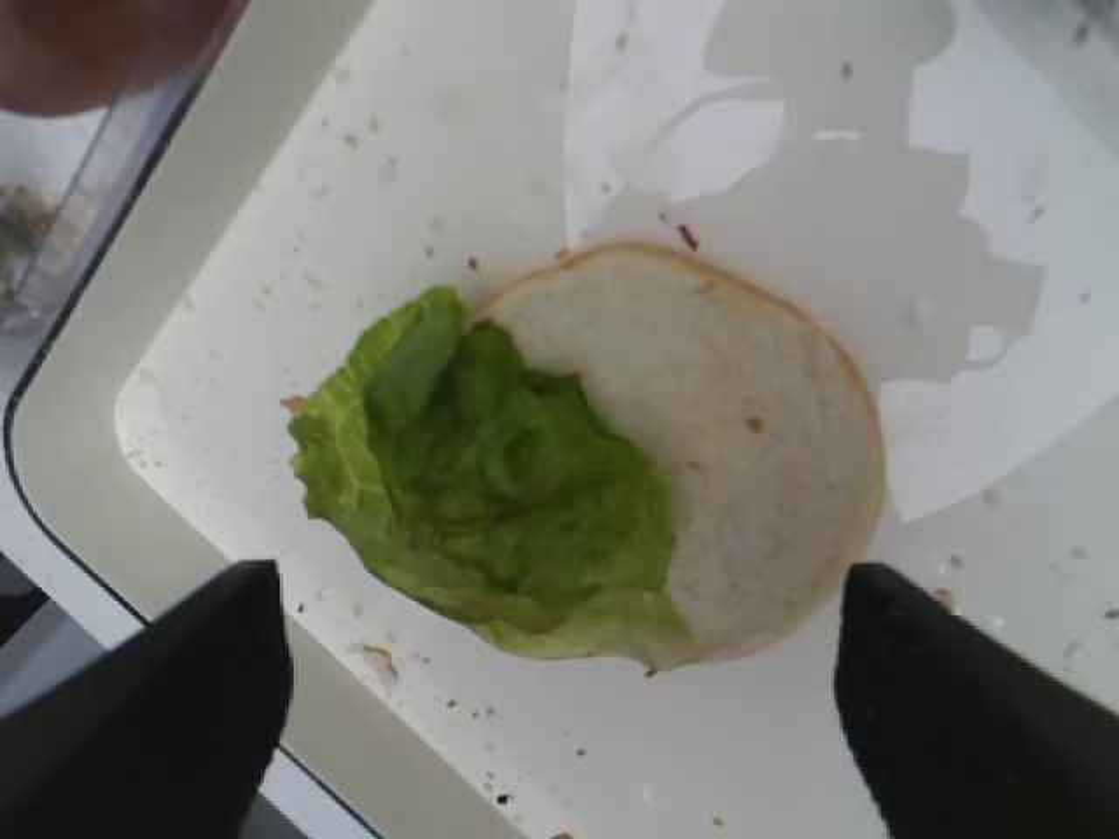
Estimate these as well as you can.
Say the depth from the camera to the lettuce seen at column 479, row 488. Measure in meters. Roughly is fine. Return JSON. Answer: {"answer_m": 0.16}
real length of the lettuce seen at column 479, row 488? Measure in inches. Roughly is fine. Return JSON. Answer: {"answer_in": 4}
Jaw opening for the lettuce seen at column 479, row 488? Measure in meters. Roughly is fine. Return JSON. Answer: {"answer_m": 0.05}
